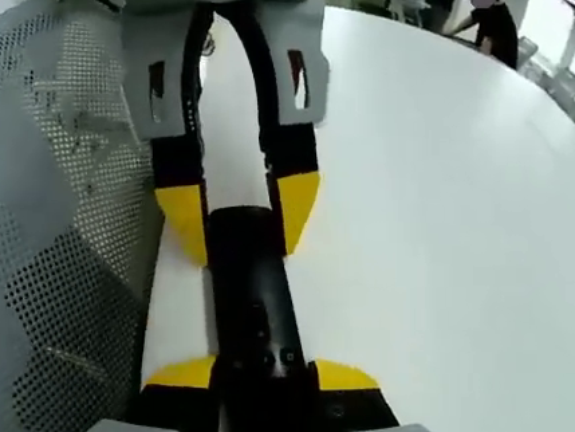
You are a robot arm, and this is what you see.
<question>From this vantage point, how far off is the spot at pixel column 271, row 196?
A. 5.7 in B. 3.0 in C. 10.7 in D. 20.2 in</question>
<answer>A. 5.7 in</answer>
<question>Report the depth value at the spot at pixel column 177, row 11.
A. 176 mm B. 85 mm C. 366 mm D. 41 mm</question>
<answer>B. 85 mm</answer>
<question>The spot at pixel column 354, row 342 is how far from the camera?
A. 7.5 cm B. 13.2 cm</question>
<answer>B. 13.2 cm</answer>
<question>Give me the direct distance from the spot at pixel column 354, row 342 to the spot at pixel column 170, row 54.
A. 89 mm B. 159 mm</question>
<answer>B. 159 mm</answer>
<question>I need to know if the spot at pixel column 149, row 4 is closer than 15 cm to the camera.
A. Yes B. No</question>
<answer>A. Yes</answer>
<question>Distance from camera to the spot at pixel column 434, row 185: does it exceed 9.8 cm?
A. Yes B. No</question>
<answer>A. Yes</answer>
